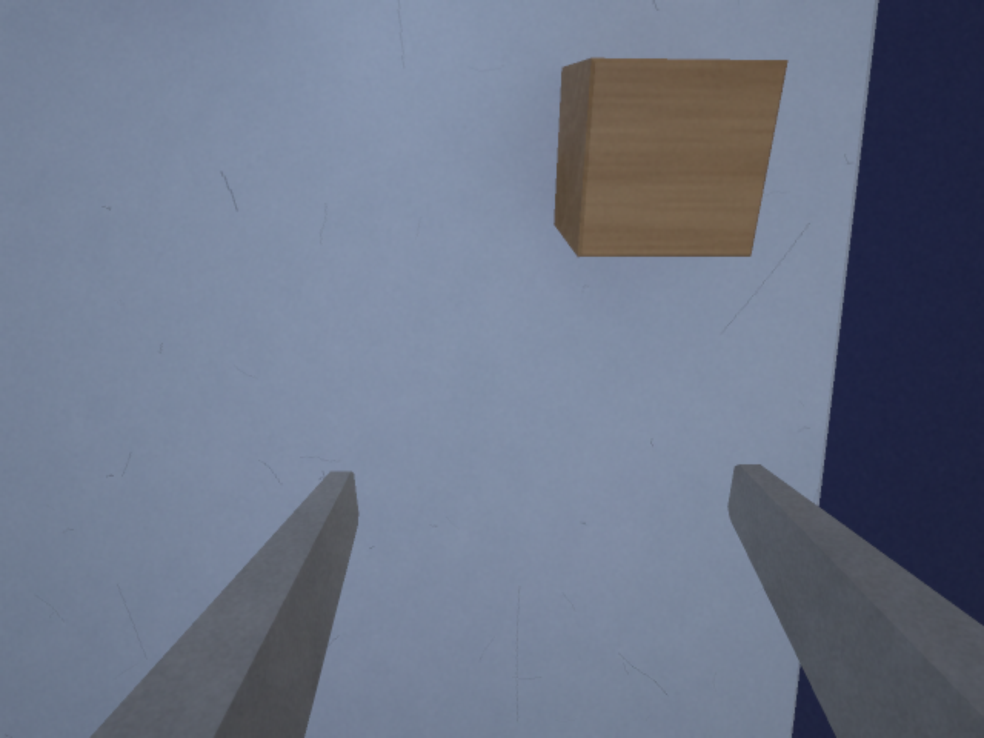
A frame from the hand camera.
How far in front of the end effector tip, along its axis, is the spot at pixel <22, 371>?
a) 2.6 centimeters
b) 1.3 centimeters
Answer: a)
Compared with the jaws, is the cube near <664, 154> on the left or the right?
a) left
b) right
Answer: b)
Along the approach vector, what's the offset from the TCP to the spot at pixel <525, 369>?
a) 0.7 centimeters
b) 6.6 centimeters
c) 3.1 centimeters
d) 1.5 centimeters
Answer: c)
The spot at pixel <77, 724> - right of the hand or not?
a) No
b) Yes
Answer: a)
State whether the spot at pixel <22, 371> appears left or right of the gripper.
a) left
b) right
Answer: a)
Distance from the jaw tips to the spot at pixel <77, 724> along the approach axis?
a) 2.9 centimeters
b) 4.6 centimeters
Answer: a)
